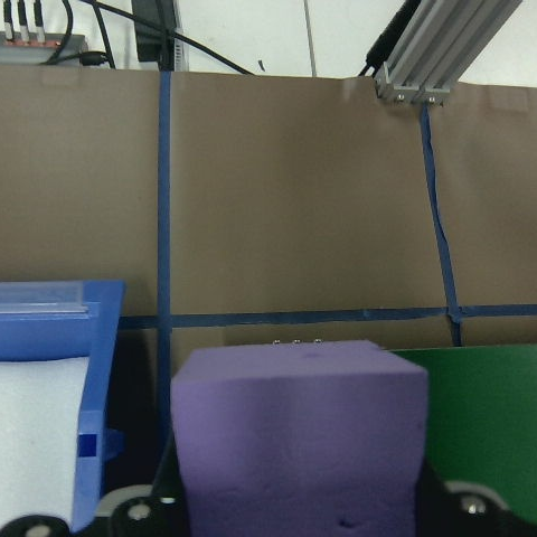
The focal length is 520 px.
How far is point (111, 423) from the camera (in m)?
0.373
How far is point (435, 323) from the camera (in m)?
0.430
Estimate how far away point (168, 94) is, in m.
0.464
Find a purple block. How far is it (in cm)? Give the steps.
Position in the image: (300, 436)
Opposite edges: (176, 439), (424, 439)
Apparent span = 424 - 176 = 248 px
Actual span ≈ 5.9 cm
Depth = focal length · actual span / apparent span = 520 · 5.9 / 248 = 12.4 cm
